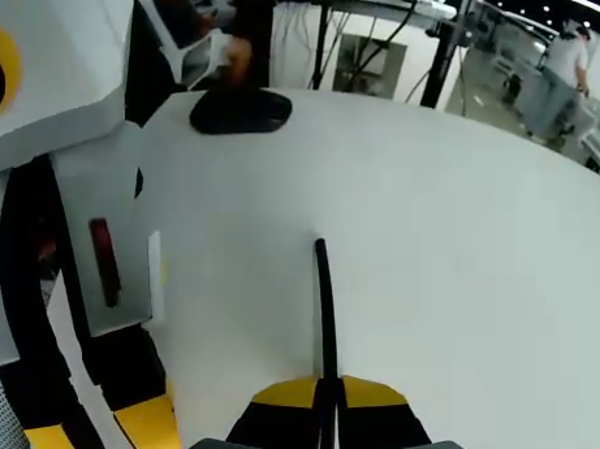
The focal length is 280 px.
What's the depth to the spot at 534,365?
Answer: 114 mm
Of the two, the spot at 190,276 and the spot at 152,349, which is closest to the camera?
Answer: The spot at 152,349
What's the camera depth reading for the spot at 268,141?
Answer: 239 mm
For my depth test, please say which of the spot at 175,426 and the spot at 363,279 is the farther object.
Answer: The spot at 363,279
What's the depth to the spot at 424,165?
Answer: 235 mm
Please compute the straight-line distance between the spot at 190,276 and the spot at 175,426.
Answer: 93 mm
What's the distance between the spot at 152,349 and the spot at 424,165?
Answer: 249 mm
